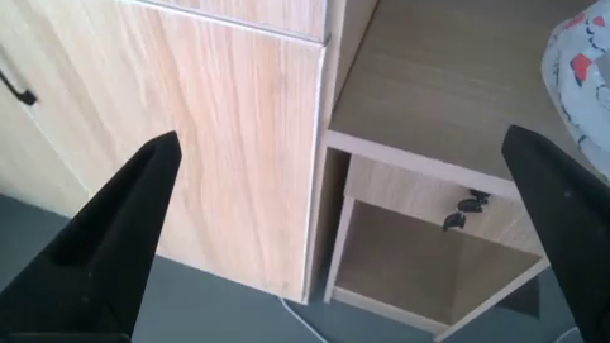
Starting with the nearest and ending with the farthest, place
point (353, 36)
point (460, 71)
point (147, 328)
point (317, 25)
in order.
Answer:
point (317, 25) → point (353, 36) → point (460, 71) → point (147, 328)

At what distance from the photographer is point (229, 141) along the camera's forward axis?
0.52 metres

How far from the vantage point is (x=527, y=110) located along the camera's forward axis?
0.47 meters

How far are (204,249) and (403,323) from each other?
522 mm

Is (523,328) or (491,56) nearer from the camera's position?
(491,56)

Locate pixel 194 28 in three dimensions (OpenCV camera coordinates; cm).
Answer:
(-10.4, -13.3, 38.0)

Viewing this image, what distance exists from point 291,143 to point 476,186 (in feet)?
0.68

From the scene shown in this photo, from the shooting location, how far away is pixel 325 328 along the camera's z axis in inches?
41.67

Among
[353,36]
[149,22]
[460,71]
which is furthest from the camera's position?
[460,71]

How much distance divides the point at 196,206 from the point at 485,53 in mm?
509

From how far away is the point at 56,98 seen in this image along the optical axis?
57.7 centimetres

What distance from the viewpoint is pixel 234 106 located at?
0.46 metres

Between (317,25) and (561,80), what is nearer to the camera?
(317,25)

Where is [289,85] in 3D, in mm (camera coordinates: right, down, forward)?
(-17, -84, 405)

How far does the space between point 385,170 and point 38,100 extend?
515 mm

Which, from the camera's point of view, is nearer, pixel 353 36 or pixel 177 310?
pixel 353 36

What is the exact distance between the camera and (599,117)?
1.236 feet

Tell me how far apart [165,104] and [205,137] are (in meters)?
0.06

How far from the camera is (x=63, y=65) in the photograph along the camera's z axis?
50.3 centimetres

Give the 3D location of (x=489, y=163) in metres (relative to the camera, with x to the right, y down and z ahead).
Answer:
(0.189, -0.008, 0.430)

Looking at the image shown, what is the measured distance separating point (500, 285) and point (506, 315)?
1.365 feet

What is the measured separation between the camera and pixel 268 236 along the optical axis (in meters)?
0.72

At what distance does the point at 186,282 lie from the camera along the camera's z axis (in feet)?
3.67
